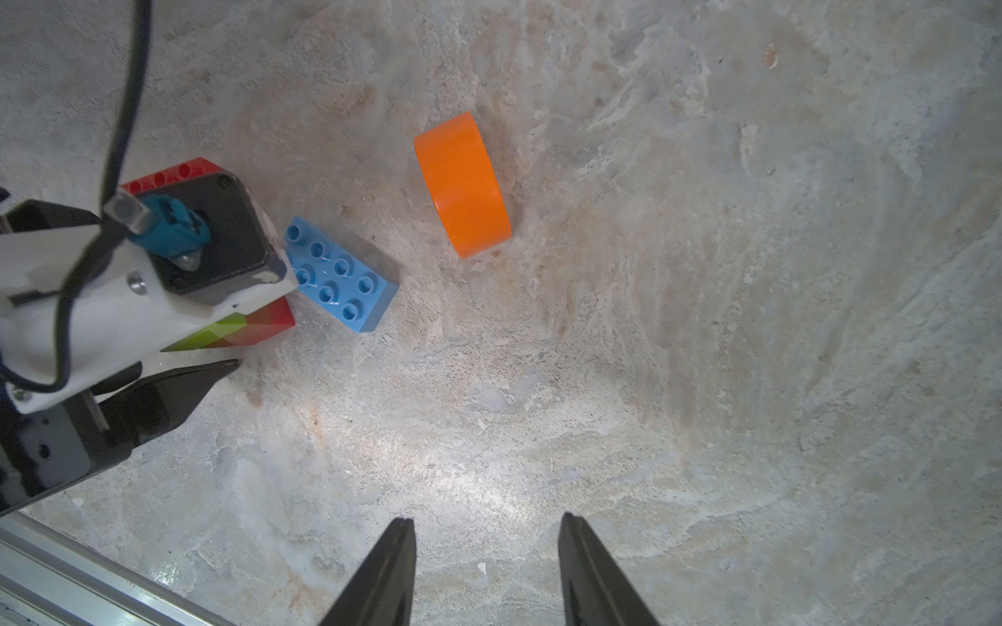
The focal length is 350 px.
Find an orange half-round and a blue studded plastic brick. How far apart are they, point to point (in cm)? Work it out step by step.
Orange half-round: at (450, 151), depth ≈ 16.6 cm
Blue studded plastic brick: at (339, 281), depth ≈ 19.2 cm
Offset across the image ≈ 8.3 cm
Depth offset = 19.2 - 16.6 = 2.6 cm
Straight-line distance = √(offset across the image² + depth offset²) = √(8.3² + 2.6²) = 8.7 cm
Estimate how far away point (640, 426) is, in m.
0.197
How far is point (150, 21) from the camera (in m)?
0.224
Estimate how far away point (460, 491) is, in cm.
20.9
